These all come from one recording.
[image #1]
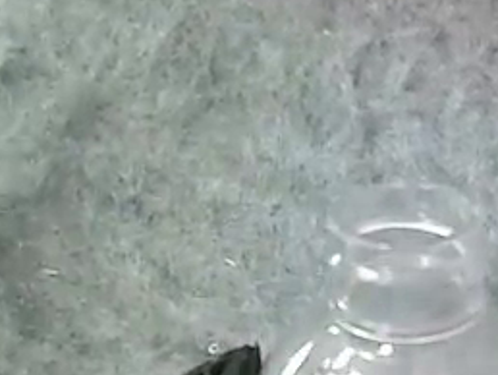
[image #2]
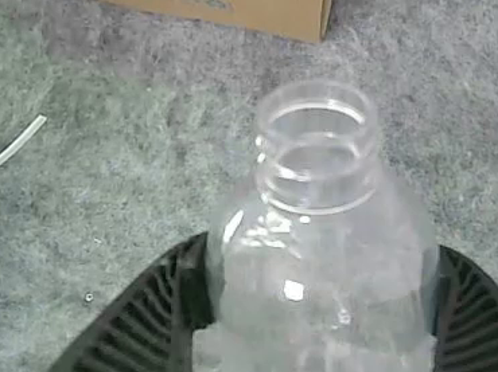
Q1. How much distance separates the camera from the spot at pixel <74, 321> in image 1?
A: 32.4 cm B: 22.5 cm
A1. B

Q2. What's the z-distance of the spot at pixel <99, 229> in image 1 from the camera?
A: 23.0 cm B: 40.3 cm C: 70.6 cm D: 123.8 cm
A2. A

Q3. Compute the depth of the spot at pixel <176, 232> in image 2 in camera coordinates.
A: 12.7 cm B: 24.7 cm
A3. B

